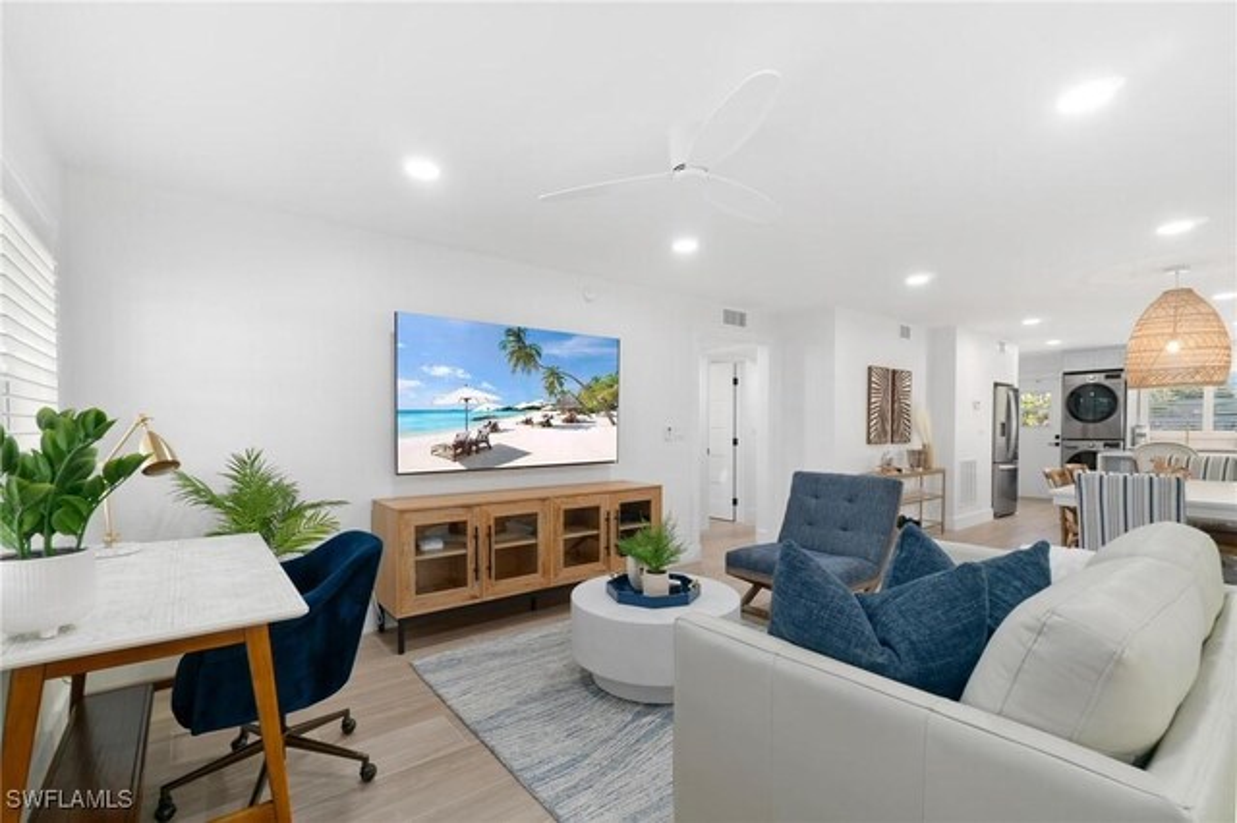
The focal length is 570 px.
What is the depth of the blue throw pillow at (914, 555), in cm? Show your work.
Edge pixels: (881, 588), (955, 563)
Real size: about 23.1 cm
Size in the image = sqrt((955 - 881)^2 + (588 - 563)^2) = 78 px
Depth = focal length * real size / size in the image = 570 * 23.1 / 78 = 168.8 cm
